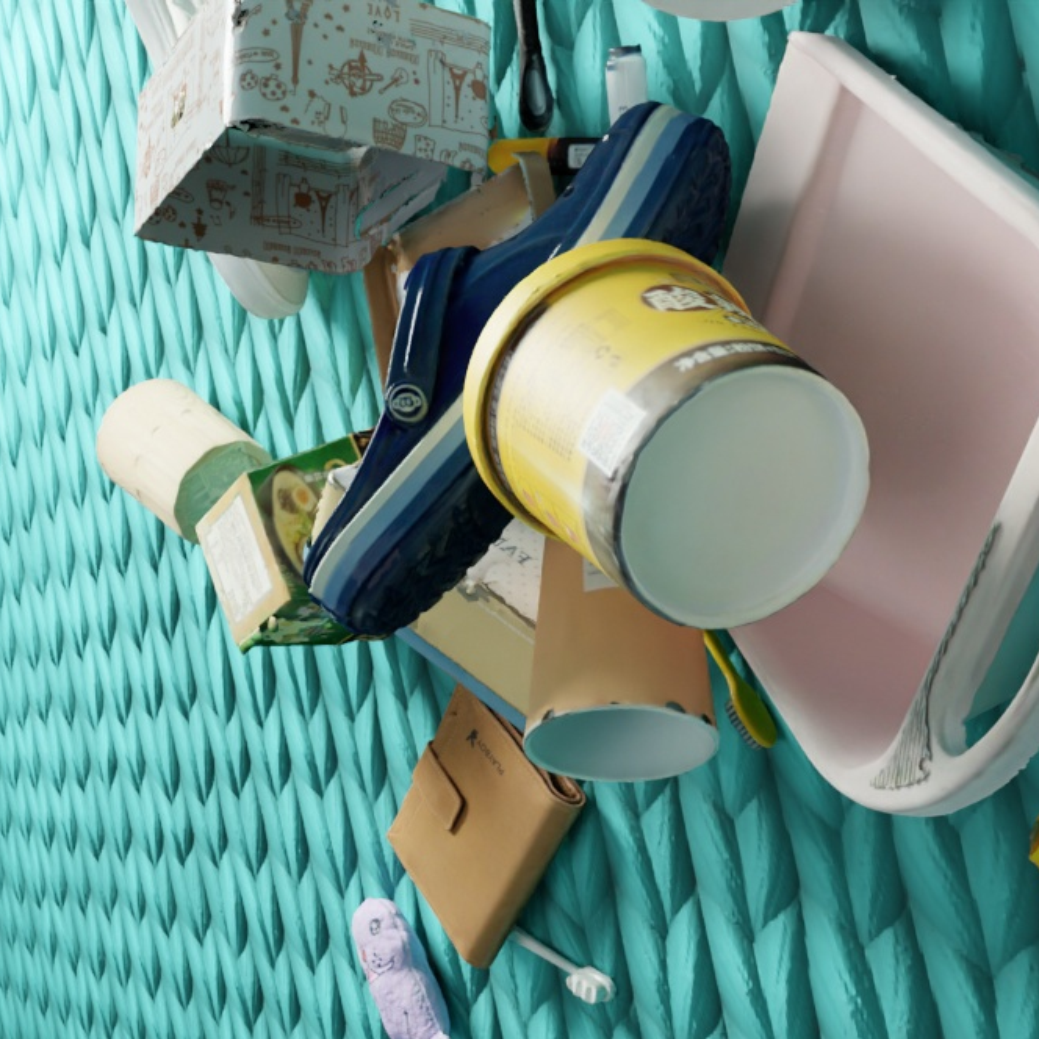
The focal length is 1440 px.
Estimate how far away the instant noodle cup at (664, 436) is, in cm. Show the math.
Opposite edges: (495, 308), (844, 548)
Physical size across the line of sight ≈ 14.9 cm
Size in pixels = √((844 - 495)² + (548 - 308)²) = 424 px
Distance = focal length × physical size / size in pixels = 1440 × 14.9 / 424 = 50.6 cm
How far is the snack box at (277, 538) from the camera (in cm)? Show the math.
Opposite edges: (335, 439), (335, 645)
Physical size across the line of sight ≈ 11.9 cm
Size in pixels = 645 - 439 = 206 px
Distance = focal length × physical size / size in pixels = 1440 × 11.9 / 206 = 83.2 cm
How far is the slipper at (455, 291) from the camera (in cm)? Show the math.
Opposite edges: (690, 113), (313, 597)
Physical size across the line of sight ≈ 25.8 cm
Size in pixels = √((690 - 313)² + (597 - 113)²) = 614 px
Distance = focal length × physical size / size in pixels = 1440 × 25.8 / 614 = 60.5 cm
